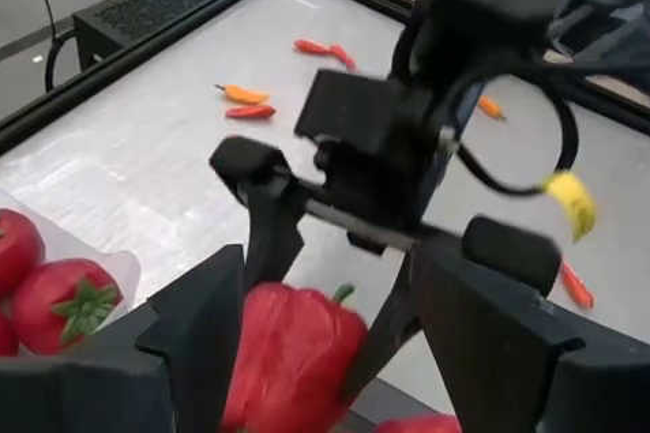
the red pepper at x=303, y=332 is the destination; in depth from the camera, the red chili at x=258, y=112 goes closer
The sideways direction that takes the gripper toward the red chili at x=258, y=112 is left.
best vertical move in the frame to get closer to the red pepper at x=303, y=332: down
